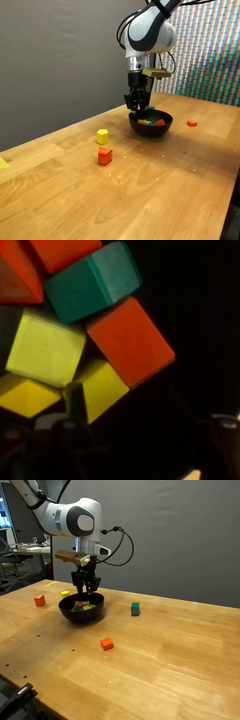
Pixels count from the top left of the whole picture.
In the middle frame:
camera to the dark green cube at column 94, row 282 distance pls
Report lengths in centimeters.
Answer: 16 cm
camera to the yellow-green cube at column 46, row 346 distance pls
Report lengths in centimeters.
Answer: 18 cm
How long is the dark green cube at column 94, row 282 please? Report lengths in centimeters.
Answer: 4 cm
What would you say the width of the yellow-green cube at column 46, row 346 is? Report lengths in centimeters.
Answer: 3 cm
